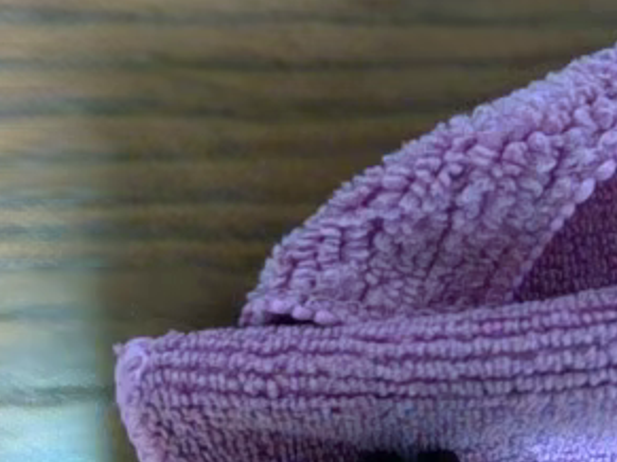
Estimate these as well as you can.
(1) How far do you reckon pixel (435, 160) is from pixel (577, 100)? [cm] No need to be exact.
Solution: That's roughly 2 centimetres.
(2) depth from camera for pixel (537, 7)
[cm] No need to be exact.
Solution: About 9 centimetres.
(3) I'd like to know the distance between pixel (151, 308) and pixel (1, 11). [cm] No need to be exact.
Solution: Just about 4 centimetres.
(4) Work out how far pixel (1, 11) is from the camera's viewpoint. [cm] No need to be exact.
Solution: Maybe 9 centimetres.
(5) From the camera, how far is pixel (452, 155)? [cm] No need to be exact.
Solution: Maybe 8 centimetres.
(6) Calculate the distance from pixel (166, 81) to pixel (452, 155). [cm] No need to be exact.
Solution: Looks like 4 centimetres.
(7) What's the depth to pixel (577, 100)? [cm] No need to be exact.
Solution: I'd say 8 centimetres.
